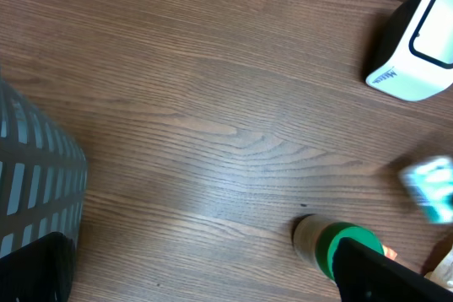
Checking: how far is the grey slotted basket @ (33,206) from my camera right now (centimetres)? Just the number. 17.3
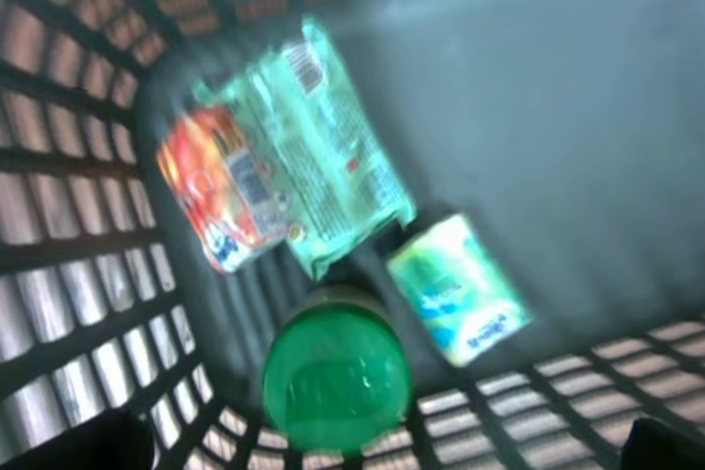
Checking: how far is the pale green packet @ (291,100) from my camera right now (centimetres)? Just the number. 26.6
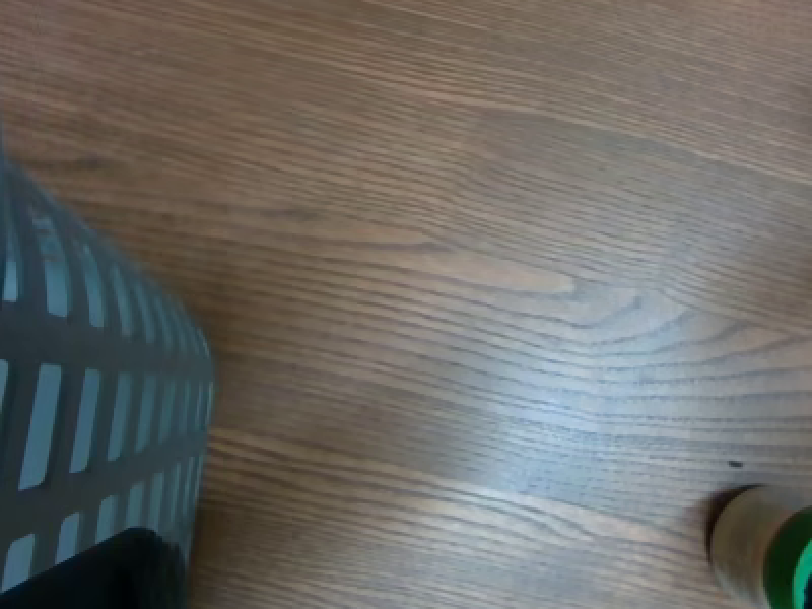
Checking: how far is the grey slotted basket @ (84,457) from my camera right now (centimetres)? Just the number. 17.3
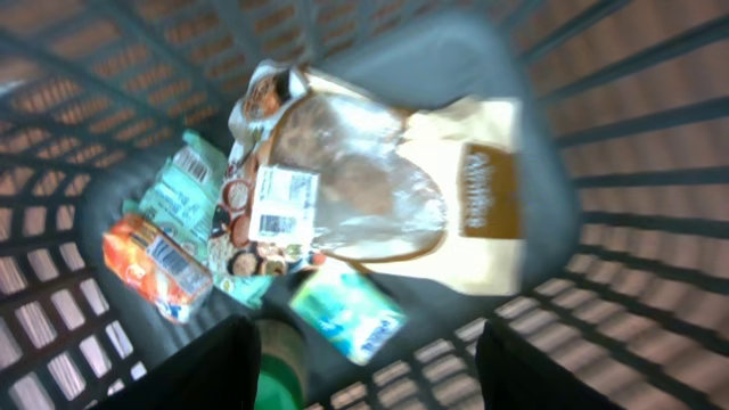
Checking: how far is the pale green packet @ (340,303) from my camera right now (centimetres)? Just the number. 27.9
